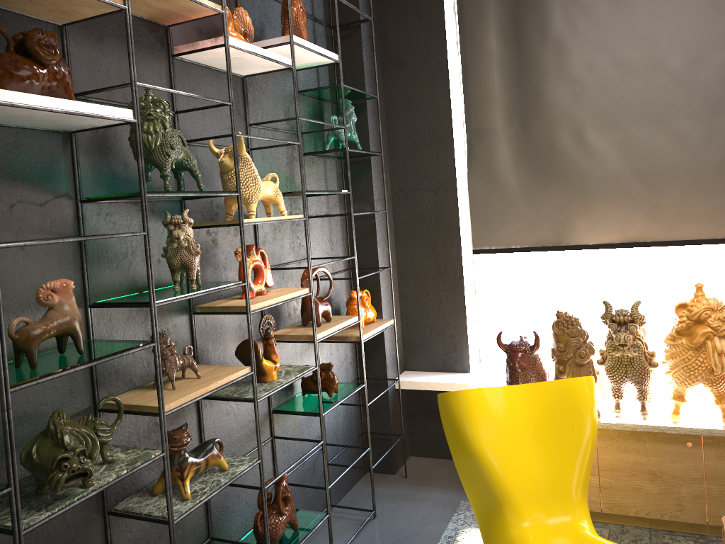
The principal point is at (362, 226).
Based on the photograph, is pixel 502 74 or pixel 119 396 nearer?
pixel 119 396

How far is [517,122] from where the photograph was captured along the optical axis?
3.70 m

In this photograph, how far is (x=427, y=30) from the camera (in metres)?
3.88

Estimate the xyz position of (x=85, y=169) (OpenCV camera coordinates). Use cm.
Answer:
(-90, -18, 203)

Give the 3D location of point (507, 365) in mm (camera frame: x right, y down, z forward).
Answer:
(731, 699, 3162)

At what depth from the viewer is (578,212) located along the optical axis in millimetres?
3571

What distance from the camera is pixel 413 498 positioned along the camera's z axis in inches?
138

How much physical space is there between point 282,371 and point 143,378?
0.70m

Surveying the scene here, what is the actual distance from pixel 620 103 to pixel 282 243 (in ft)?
6.61

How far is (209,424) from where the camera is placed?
252 cm

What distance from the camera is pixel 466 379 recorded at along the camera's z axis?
12.4 ft

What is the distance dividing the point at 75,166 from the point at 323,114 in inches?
72.5

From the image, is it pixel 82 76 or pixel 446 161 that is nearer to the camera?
pixel 82 76

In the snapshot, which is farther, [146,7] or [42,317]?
[146,7]

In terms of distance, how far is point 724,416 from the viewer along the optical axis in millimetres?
2816

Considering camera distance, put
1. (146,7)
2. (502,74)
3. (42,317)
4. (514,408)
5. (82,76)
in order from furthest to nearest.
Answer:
1. (502,74)
2. (514,408)
3. (146,7)
4. (82,76)
5. (42,317)

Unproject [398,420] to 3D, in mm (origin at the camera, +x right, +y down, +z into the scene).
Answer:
(229, 1216, 3931)

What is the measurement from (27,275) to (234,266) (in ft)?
3.34

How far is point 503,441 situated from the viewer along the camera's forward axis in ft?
8.02

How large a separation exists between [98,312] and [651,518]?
2671mm

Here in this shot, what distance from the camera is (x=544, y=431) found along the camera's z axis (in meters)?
2.49

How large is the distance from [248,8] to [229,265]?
1.23m

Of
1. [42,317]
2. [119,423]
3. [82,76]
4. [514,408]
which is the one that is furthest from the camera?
[514,408]
